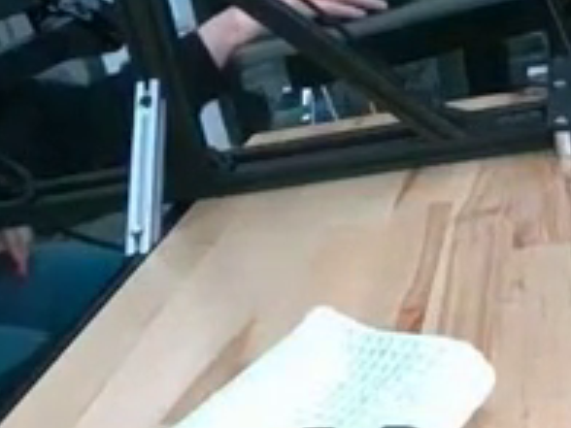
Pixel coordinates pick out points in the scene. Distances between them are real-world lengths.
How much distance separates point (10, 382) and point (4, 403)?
0.080 ft

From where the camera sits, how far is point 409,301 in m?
0.542

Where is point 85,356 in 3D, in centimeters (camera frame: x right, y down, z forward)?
(-12.2, 8.7, 56.7)

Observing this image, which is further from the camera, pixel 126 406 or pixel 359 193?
pixel 359 193

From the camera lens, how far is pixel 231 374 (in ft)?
1.660

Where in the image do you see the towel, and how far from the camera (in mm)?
(292, 406), 436 mm

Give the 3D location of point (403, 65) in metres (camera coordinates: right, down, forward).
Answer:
(0.133, -0.165, 1.091)

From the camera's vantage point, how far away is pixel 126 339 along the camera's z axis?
1.894ft

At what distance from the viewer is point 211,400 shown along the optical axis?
451 mm

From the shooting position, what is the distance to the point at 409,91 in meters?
0.786

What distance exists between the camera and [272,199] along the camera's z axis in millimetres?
774

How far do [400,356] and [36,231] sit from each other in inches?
22.11

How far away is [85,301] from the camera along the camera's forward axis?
26.29 inches

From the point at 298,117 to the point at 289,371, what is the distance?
0.520m

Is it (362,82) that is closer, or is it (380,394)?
(380,394)

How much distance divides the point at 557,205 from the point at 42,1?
21.49 inches

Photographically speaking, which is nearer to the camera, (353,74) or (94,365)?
(94,365)

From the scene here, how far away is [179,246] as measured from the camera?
28.23 inches
